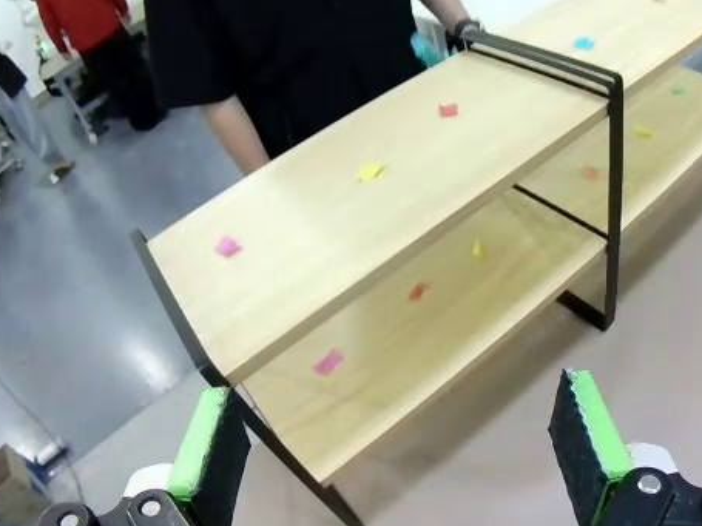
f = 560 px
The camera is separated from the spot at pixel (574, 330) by 68.7 centimeters.
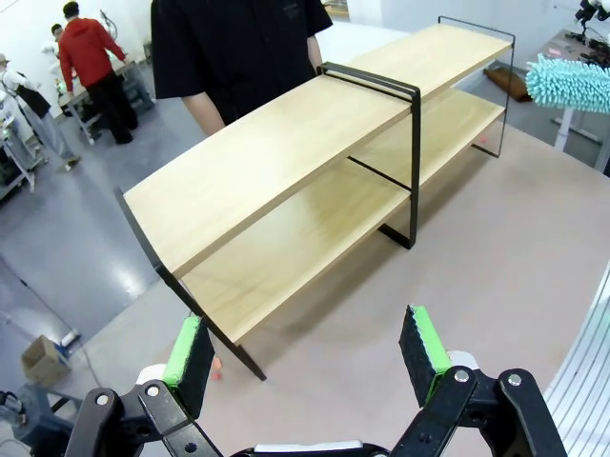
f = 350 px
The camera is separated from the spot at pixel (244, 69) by 74.7 centimeters.
